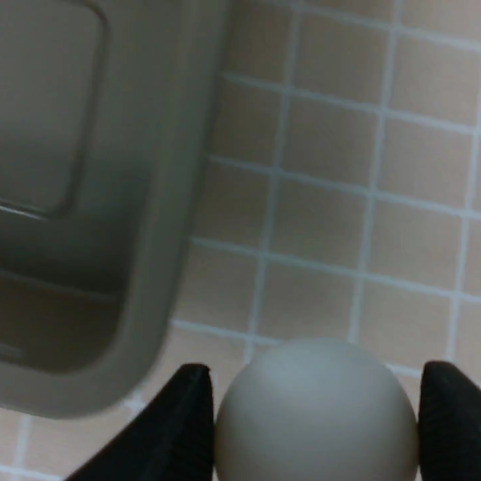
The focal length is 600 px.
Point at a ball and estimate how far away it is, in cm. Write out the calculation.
Location: (316, 418)
Edge pixels: (220, 409), (413, 409)
Size in the image = 413 - 220 = 193 px
Real size ≈ 3.5 cm
Depth = focal length * real size / size in the image = 600 * 3.5 / 193 = 10.9 cm
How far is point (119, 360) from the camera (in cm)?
19.5
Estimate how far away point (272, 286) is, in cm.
28.9
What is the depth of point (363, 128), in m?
0.296
